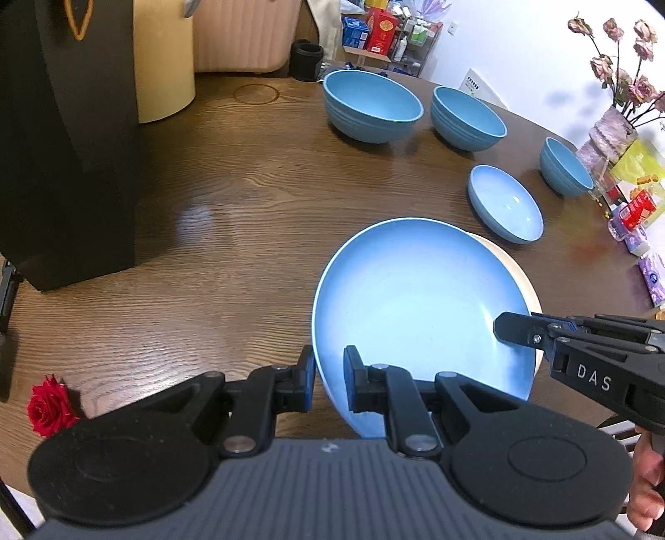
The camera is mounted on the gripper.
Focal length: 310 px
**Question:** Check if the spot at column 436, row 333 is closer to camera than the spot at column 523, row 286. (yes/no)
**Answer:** yes

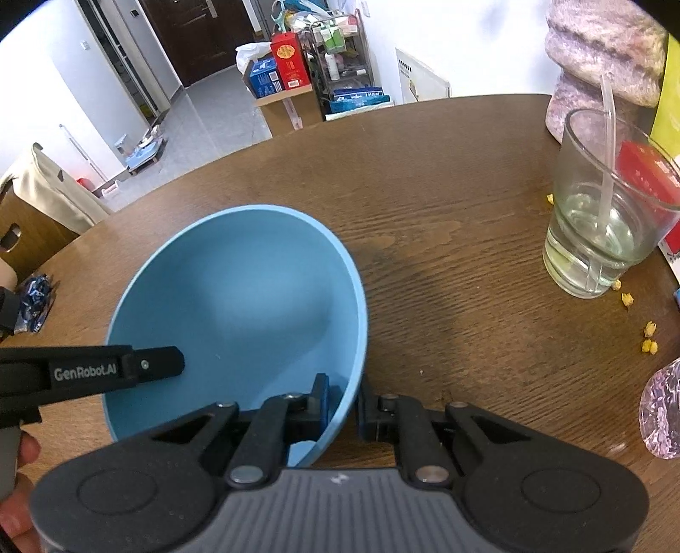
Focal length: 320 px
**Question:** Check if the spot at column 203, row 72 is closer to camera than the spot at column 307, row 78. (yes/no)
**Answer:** no

